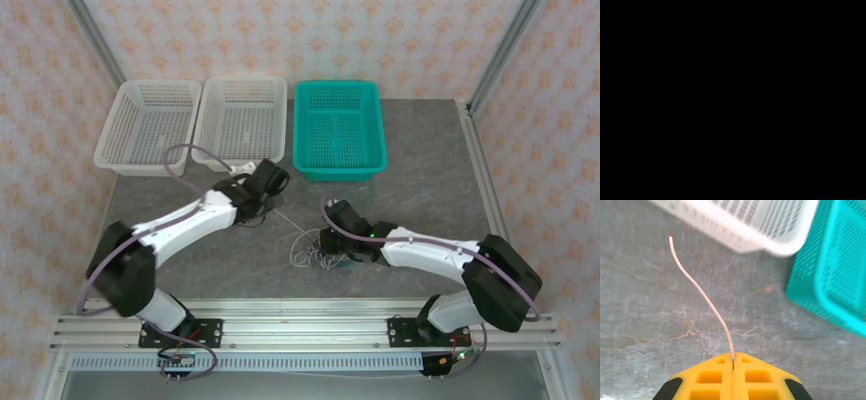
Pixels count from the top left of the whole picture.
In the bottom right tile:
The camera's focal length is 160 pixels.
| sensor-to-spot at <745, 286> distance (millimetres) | 273 |
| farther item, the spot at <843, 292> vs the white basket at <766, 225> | spot at <843, 292> |
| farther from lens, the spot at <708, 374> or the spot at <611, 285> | spot at <611, 285> |
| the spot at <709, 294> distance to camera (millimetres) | 249 |
